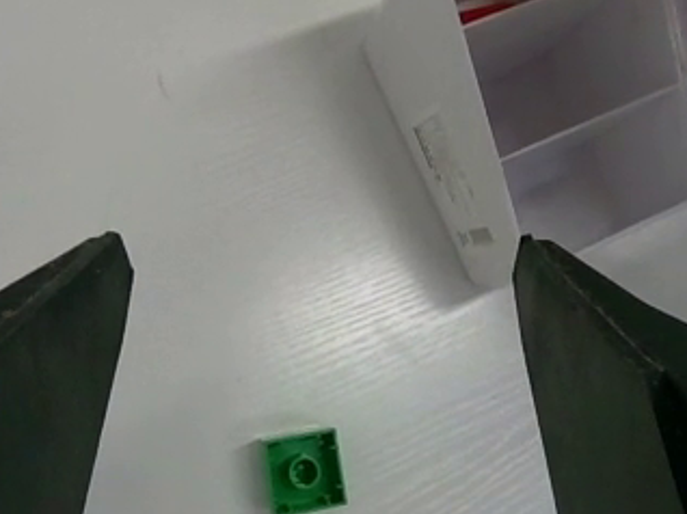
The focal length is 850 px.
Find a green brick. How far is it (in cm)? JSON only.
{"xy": [301, 463], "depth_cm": 36.6}
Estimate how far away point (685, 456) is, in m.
0.075
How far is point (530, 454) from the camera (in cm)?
39.5
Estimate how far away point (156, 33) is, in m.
0.416
